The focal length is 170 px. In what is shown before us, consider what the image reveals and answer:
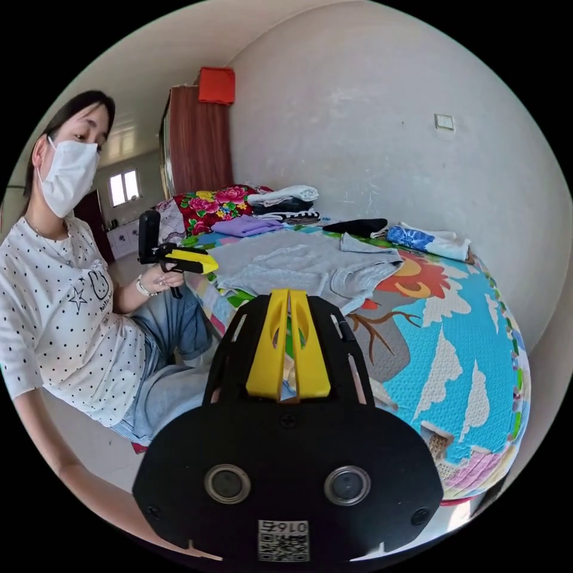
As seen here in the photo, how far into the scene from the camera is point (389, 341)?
0.204 meters

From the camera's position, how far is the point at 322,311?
0.312 ft

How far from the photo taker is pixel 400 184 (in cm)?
74.4

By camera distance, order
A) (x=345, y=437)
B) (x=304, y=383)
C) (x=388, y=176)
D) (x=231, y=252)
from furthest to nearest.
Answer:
(x=388, y=176) > (x=231, y=252) > (x=304, y=383) > (x=345, y=437)

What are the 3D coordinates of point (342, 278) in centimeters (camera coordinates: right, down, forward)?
(11.4, -2.7, 35.3)

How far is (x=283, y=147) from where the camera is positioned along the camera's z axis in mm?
1123

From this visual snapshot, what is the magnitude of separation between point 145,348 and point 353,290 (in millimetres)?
592

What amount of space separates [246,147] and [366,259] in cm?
180.8

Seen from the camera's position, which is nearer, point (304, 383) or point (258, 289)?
point (304, 383)

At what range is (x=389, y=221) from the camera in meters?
0.904

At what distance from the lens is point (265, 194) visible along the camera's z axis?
1.024 metres

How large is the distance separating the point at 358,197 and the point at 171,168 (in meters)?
1.831

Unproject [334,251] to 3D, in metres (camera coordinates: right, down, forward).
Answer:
(0.149, -0.130, 0.537)

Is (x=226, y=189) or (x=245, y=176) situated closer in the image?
(x=226, y=189)

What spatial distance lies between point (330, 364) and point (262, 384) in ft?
0.097

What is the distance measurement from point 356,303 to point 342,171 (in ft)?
3.637

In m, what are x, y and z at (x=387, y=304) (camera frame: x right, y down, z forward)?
(0.178, 0.025, 0.274)

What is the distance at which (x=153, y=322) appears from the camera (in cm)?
51.5

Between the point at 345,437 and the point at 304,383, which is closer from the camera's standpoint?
the point at 345,437

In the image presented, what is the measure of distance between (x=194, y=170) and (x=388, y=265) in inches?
77.90

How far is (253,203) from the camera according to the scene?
1.093 metres

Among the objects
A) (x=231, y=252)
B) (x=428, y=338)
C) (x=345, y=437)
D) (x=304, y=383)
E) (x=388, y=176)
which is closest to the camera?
(x=345, y=437)

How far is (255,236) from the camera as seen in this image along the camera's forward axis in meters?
0.847
